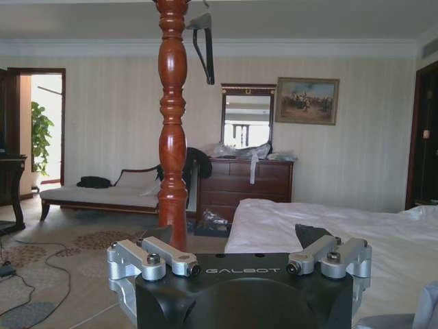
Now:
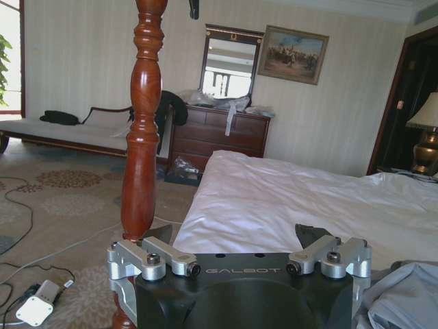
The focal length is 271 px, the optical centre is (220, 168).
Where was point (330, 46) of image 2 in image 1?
[342, 88]
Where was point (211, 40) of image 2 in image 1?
[227, 96]
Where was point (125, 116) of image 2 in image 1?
[153, 174]
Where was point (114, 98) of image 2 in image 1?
[142, 159]
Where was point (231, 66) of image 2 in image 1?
[249, 117]
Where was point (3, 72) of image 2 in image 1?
[46, 147]
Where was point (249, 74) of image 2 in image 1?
[267, 122]
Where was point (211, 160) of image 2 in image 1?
[238, 210]
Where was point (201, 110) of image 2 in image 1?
[224, 161]
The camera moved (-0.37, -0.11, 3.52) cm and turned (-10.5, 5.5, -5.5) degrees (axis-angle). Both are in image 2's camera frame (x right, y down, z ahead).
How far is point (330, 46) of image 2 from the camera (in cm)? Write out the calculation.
In image 1: (342, 88)
Lens distortion: small
With the camera's turn undone = (342, 88) rotated by (10.5, -5.5, 5.5) degrees = (329, 47)
Shift in x = 329 − 330 = -1 px, too small to triangulate
Depth ≈ 349.8 cm
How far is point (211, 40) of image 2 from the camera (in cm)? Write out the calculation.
In image 1: (227, 96)
Lens distortion: small
With the camera's turn undone = (227, 96) rotated by (10.5, -5.5, 5.5) degrees = (210, 39)
Shift in x = 210 − 211 = -1 px, too small to triangulate
Depth ≈ 346.1 cm
